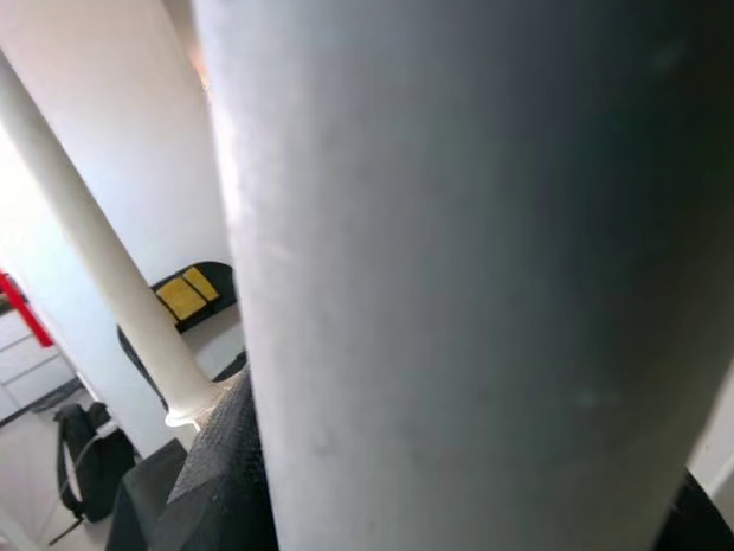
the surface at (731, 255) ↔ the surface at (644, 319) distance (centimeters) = 1.3
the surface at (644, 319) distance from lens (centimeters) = 5.3
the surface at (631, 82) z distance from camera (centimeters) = 4.3
